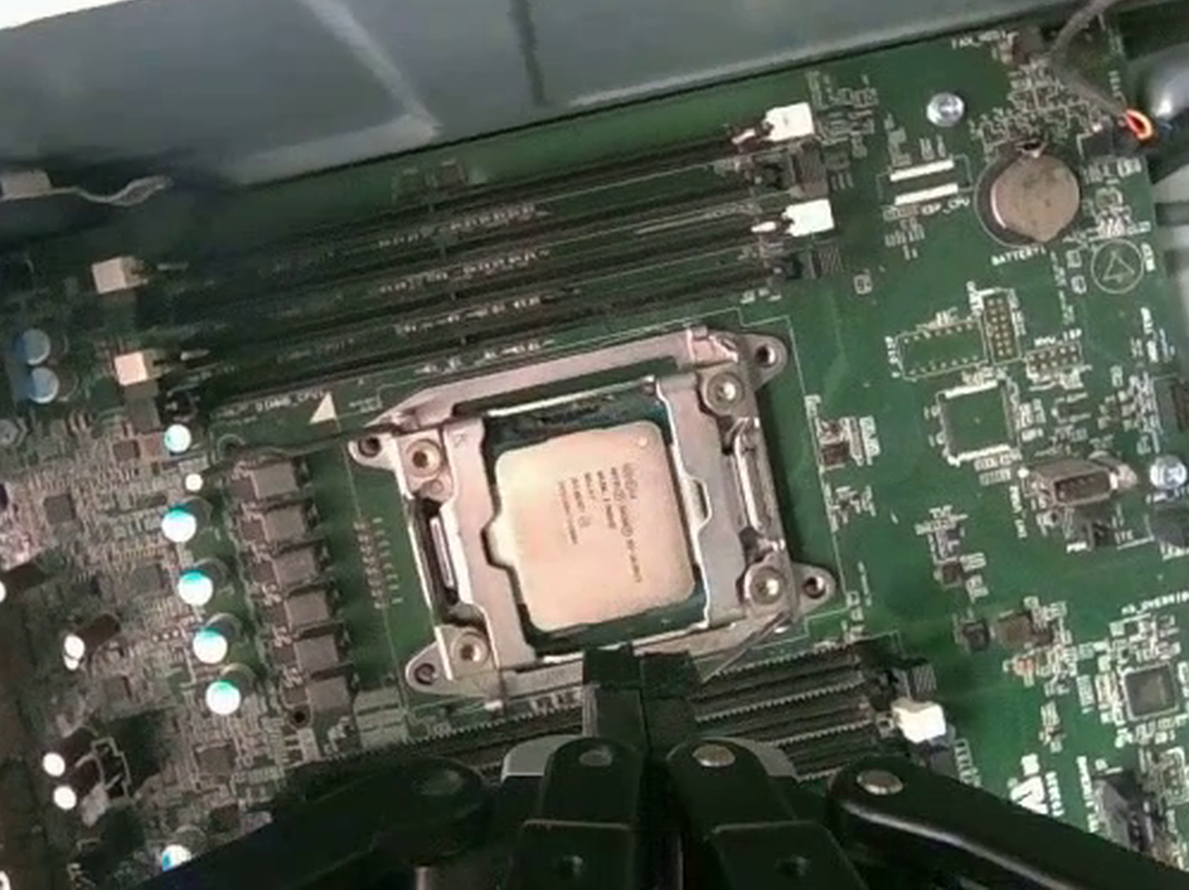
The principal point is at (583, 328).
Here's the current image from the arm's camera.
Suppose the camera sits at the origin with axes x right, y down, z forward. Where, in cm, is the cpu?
(0.0, 4.4, 21.5)
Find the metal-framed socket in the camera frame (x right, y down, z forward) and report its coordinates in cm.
(3.6, 1.4, 21.5)
